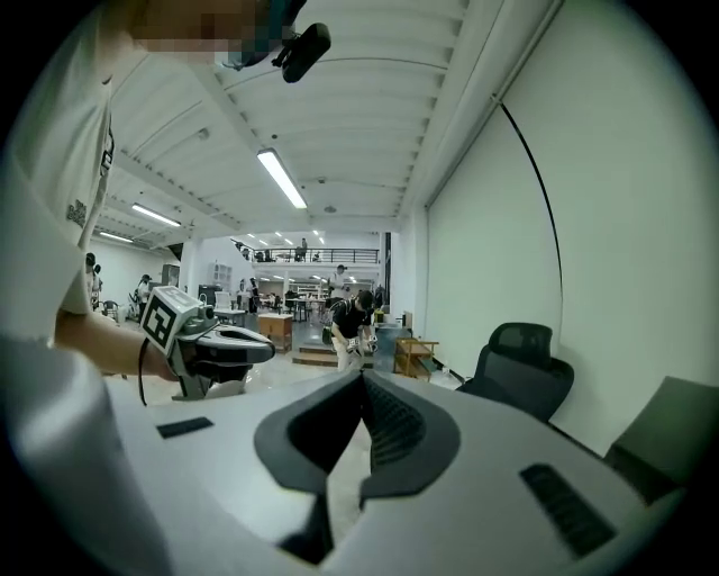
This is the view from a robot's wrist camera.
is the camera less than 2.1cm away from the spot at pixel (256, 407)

nope

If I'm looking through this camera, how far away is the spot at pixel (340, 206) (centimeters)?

306.5cm

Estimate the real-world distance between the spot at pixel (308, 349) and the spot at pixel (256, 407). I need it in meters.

3.420m

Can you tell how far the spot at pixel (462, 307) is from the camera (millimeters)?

1442mm

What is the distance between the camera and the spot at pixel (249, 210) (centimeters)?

301.8cm

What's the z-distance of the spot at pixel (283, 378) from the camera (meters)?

2.186m

